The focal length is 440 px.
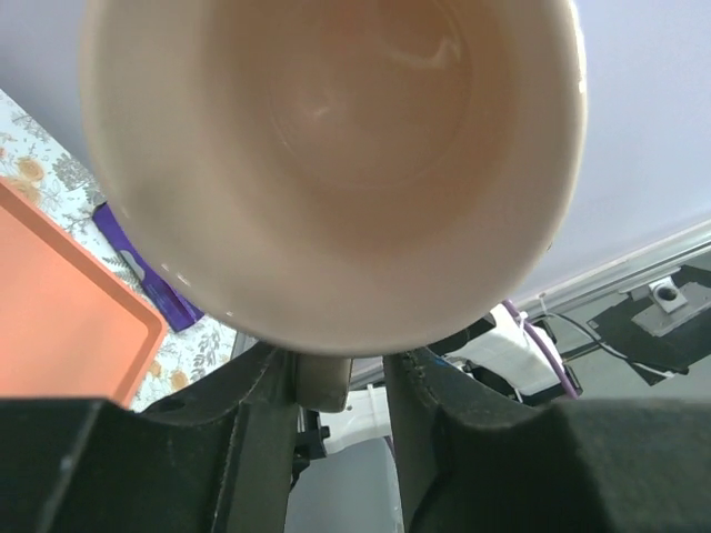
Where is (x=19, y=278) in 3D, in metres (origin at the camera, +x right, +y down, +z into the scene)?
(-0.319, 0.007, 0.419)

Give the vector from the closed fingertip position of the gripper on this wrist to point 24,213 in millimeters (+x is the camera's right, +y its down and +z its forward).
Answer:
(-329, -76, 292)

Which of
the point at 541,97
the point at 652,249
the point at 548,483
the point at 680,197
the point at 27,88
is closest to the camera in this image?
the point at 548,483

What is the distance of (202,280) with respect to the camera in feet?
0.290

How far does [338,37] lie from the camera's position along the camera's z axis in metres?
0.104

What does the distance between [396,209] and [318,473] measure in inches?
28.48

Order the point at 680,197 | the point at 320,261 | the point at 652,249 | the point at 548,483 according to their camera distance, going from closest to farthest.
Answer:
the point at 548,483 → the point at 320,261 → the point at 680,197 → the point at 652,249

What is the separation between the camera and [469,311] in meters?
0.084

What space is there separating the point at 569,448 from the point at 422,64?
0.091 metres

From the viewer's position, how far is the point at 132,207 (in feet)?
0.270

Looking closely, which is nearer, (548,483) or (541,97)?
(548,483)

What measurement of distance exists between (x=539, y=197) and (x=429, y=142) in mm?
34

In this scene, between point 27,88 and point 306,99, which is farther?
point 27,88

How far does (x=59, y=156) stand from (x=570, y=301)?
821 millimetres

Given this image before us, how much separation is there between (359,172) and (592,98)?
61.2cm

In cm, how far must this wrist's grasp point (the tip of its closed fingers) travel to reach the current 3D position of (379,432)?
41.1

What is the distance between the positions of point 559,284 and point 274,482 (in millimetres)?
793

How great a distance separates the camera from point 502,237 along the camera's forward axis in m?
0.085

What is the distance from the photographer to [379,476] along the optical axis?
915 millimetres

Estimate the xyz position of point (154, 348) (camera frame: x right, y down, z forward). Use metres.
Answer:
(-0.223, 0.090, 0.504)

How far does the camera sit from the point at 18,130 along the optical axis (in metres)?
0.516

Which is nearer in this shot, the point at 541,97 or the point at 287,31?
the point at 541,97

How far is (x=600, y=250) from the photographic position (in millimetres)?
747

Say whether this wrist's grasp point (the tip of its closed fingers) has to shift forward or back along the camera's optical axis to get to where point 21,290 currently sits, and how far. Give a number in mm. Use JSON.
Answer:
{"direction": "forward", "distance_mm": 265}

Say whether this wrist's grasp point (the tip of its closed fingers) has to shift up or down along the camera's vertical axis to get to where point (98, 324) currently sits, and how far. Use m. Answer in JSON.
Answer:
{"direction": "down", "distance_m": 0.041}

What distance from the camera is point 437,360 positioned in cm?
10.0

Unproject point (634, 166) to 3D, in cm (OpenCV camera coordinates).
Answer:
(43.4, -15.8, 64.9)
